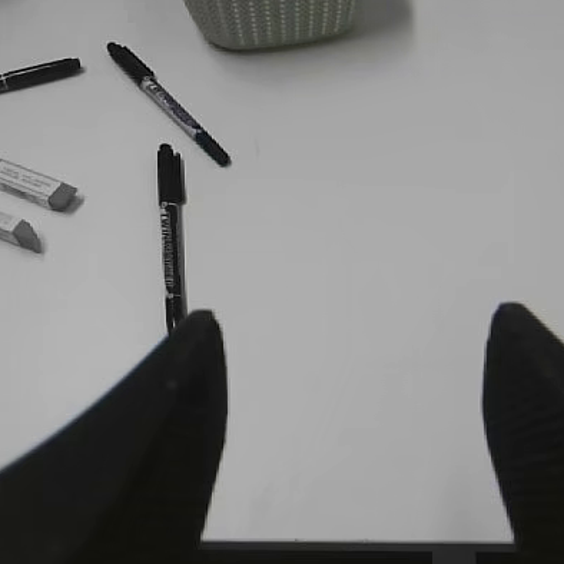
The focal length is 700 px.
(1) Camera's-eye view: which sideways move, left or right, would carry the gripper clear of the eraser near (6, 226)?
Solution: right
(2) Moving the eraser the least distance sideways to touch a side border, which border, right or left, would it touch?
Solution: left
